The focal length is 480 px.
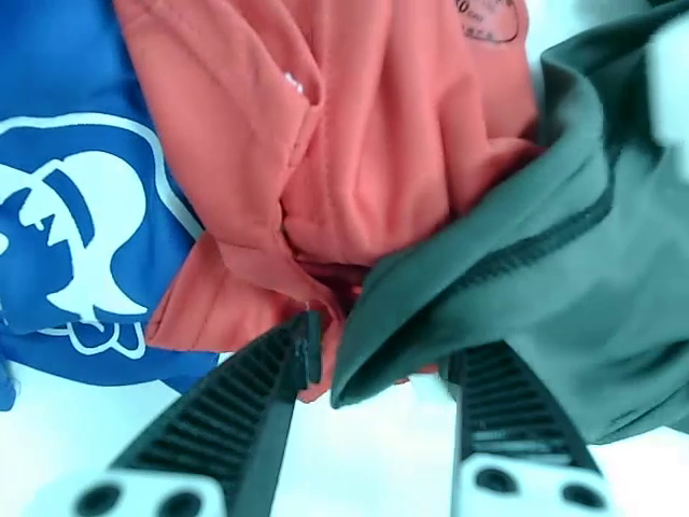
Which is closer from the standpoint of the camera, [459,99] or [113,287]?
[459,99]

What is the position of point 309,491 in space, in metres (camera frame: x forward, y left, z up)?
(0.227, 0.016, -0.108)

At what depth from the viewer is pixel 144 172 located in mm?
165

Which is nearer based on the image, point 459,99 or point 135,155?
point 459,99

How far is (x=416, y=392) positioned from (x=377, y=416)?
2.1 cm

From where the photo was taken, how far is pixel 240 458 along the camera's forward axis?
85 millimetres

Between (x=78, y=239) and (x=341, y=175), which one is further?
(x=78, y=239)

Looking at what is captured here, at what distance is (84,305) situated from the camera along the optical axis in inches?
7.10

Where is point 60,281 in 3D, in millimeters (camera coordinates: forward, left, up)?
(179, 104, -8)

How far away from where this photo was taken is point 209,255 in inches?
6.55

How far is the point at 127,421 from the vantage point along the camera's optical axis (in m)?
0.225

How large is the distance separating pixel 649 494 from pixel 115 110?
263mm

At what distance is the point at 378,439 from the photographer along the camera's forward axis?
0.708ft

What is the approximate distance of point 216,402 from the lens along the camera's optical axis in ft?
0.315

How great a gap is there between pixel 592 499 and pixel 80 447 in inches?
9.18

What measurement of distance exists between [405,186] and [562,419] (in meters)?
0.067

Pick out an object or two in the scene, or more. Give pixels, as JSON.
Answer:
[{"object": "dark green shirt", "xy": [538, 259]}]

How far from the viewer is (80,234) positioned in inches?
6.83
